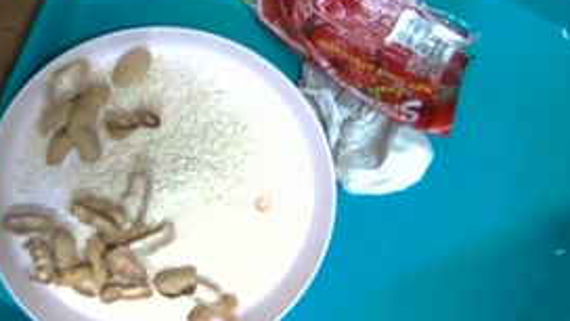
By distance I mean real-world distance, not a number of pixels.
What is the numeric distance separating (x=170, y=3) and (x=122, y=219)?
0.12 m

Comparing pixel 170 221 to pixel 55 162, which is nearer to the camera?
pixel 55 162

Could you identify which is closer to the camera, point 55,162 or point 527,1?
point 55,162

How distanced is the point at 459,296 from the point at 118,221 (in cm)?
20.8

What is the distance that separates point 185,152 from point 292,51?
7.8cm

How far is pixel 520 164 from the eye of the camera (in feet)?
1.37

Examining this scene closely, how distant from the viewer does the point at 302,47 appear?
350 mm

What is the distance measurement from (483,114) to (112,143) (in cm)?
20.6

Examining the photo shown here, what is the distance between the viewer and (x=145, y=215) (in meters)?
0.36

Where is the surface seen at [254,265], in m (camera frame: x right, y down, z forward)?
(-0.018, 0.058, 0.387)

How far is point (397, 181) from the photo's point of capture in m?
0.37

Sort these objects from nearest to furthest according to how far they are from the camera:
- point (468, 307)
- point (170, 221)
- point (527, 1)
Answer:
point (170, 221)
point (527, 1)
point (468, 307)

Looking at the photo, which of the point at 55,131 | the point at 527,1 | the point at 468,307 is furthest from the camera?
the point at 468,307

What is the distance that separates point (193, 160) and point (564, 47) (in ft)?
0.70

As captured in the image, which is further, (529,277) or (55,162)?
(529,277)

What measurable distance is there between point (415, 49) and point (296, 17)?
6.6cm

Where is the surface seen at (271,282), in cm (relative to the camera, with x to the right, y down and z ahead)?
(-0.9, 6.8, 39.0)

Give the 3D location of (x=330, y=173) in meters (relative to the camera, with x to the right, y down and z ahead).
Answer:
(0.021, 0.006, 0.368)

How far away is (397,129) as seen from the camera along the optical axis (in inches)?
14.18

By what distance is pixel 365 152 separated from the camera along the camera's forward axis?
363 millimetres

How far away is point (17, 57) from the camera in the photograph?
0.34 metres

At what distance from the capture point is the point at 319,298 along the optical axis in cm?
41.0

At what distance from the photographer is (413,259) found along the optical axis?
41.8cm
